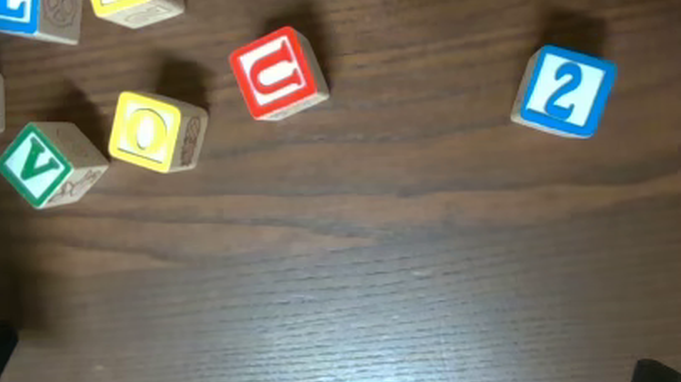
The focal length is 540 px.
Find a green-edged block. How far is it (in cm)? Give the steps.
Position in the image: (32, 165)
Endpoints: (12, 143), (55, 187)
Size in pixels = sqrt((55 - 12)^2 + (187 - 143)^2) = 62 px
Actual size ≈ 2.9 cm
Depth = focal length * actual size / size in pixels = 540 * 2.9 / 62 = 25.3 cm
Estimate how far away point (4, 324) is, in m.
0.29
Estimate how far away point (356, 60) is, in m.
0.25
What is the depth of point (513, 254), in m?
0.25
